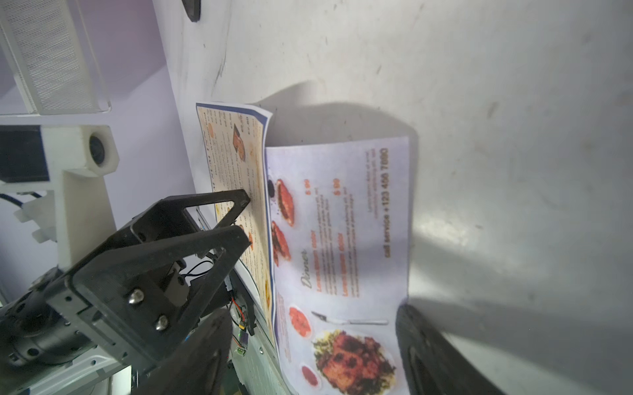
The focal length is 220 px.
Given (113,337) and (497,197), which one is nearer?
(497,197)

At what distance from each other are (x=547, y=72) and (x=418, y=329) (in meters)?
0.078

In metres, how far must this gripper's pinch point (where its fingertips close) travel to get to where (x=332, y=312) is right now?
0.028

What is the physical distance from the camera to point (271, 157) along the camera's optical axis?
0.114 m

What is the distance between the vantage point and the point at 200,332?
0.077 metres

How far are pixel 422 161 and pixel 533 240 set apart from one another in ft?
0.113

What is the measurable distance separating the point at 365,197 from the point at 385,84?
0.041m

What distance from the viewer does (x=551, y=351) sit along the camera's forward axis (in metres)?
0.060

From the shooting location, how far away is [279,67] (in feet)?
0.414

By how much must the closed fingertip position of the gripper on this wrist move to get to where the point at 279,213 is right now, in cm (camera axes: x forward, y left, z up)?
(2.9, 1.9, 4.0)

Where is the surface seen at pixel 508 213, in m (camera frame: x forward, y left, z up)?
(0.060, -0.053, -0.005)

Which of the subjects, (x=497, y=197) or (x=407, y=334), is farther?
(x=407, y=334)

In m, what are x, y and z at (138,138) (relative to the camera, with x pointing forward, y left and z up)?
(0.524, 0.410, 0.120)

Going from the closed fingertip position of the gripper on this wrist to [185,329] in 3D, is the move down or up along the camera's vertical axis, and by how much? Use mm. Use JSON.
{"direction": "down", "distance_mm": 26}

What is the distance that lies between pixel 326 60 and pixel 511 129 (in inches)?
2.82

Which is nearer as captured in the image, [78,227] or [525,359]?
[525,359]

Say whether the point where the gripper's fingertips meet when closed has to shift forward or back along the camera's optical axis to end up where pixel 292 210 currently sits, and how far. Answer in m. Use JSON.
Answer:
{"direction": "forward", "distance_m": 0.021}

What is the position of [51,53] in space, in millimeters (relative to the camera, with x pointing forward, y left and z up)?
(374, 442, 220)

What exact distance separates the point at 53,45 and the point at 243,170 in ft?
1.456

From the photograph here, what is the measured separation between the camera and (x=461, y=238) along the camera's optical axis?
0.072 metres

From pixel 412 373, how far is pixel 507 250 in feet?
0.184

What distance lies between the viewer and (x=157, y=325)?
12.7cm

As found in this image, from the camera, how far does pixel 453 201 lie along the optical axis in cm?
7.1

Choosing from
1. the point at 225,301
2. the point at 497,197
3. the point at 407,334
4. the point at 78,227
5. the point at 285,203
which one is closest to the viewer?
the point at 497,197

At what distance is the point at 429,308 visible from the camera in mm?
88

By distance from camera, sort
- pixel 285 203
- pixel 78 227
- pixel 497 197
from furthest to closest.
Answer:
pixel 78 227, pixel 285 203, pixel 497 197

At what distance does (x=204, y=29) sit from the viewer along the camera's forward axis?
222mm
